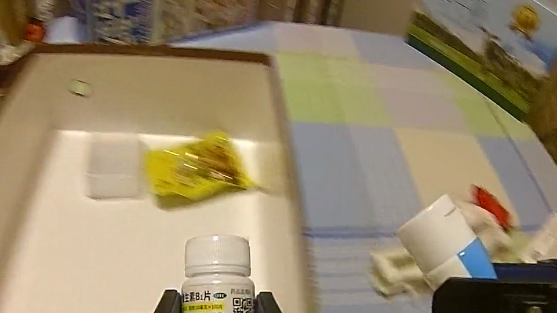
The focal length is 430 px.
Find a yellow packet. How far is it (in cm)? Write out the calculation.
Location: (199, 171)
Edges: (148, 183), (239, 158)
Apparent size = sqrt((239 - 148)**2 + (183 - 158)**2) = 94 px
True size ~ 9.7 cm
Distance from the camera = focal length * true size / apparent size = 430 * 9.7 / 94 = 44.4 cm
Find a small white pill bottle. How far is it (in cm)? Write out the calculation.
Location: (218, 293)
Edges: (182, 300), (254, 300)
Apparent size = 254 - 182 = 72 px
True size ~ 2.3 cm
Distance from the camera = focal length * true size / apparent size = 430 * 2.3 / 72 = 13.7 cm
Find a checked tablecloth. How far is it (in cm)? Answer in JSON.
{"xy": [392, 153], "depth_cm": 50.3}
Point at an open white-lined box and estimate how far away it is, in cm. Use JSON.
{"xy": [11, 200], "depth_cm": 36.9}
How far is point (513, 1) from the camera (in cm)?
51.0
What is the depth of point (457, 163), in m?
0.50
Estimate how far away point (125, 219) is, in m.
0.40
